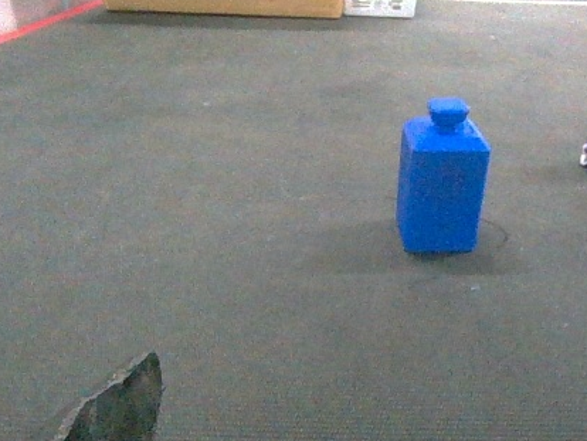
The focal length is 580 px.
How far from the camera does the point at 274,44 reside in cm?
90.6

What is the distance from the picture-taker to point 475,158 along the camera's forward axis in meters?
0.325

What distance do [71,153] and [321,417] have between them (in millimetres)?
368

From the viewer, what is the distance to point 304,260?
1.165 feet

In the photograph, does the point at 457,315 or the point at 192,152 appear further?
the point at 192,152

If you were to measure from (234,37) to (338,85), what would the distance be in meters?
0.324

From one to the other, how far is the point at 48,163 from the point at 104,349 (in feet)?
0.854

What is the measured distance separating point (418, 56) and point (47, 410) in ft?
2.402

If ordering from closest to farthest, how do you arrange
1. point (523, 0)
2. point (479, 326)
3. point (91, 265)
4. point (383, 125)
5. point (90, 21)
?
point (479, 326), point (91, 265), point (383, 125), point (90, 21), point (523, 0)

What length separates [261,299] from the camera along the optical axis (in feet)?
1.053

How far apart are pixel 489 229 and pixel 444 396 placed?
0.161m

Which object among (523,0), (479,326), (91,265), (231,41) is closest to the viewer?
(479,326)

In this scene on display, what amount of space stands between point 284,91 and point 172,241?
0.352 m

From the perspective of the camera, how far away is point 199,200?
0.432m

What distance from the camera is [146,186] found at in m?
0.455

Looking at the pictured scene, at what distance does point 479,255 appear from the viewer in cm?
35.3

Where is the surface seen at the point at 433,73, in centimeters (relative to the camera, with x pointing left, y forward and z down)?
(-18.7, 76.1, -19.6)

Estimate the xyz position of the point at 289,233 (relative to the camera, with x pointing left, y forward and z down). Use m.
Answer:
(0.002, 0.385, 0.009)

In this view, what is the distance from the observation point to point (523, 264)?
1.120 ft

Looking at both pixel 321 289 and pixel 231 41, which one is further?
pixel 231 41

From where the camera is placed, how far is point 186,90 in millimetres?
691

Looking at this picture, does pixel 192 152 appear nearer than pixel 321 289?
No

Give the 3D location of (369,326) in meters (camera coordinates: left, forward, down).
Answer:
(-0.040, 0.297, 0.056)
